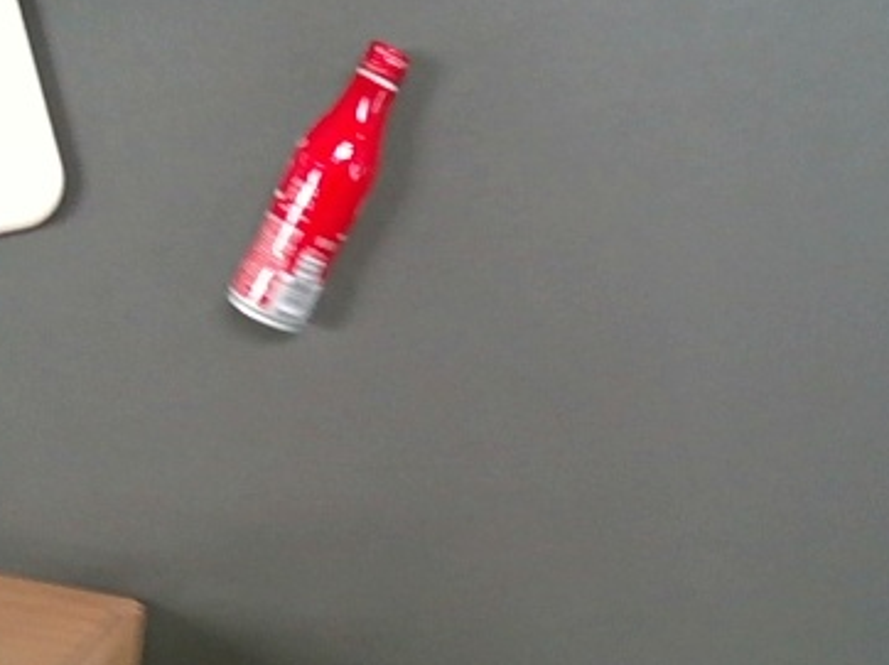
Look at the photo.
Estimate the bottle's real width, not how big it looks in the image. No need to be exact. -> Around 5 cm across.
How long is the bottle at its longest point? No need to be exact. -> Best guess, 18 cm.
